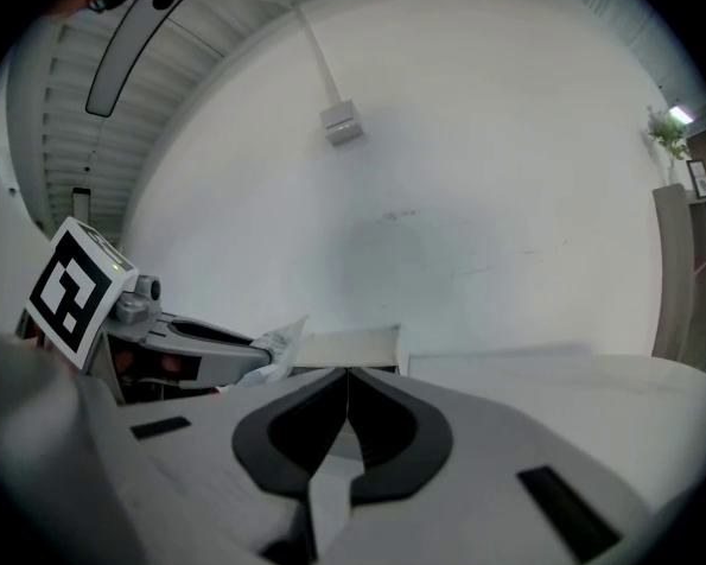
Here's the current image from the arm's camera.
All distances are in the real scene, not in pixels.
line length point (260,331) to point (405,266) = 47.7 cm
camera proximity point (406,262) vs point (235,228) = point (406,262)
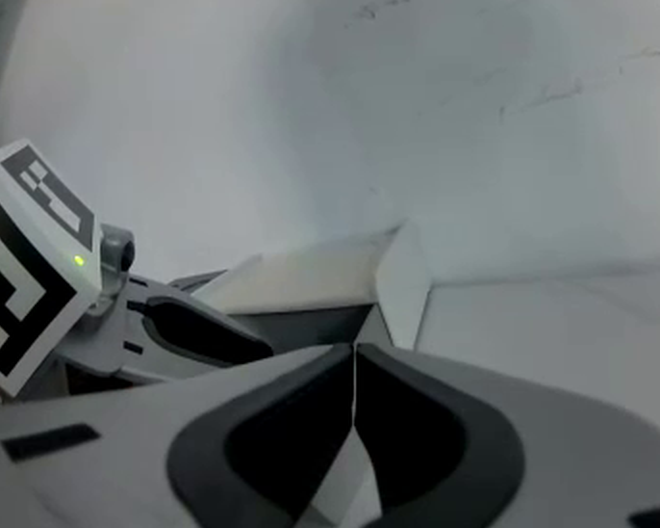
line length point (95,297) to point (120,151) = 59.5 cm
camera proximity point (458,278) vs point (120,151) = point (458,278)
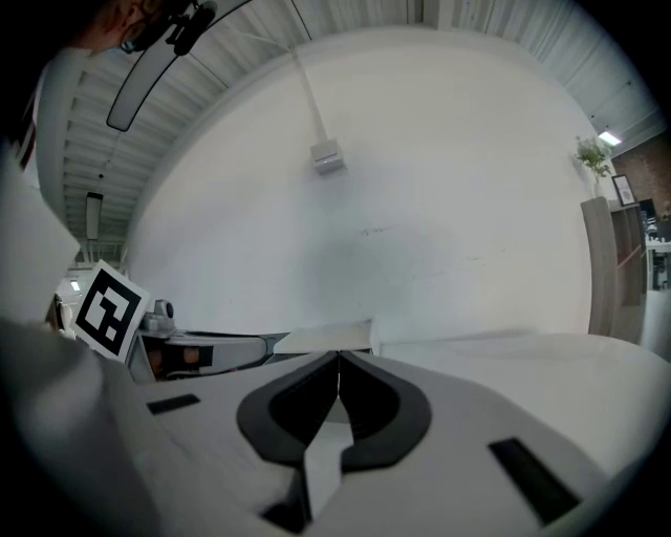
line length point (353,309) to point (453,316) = 27.6 cm
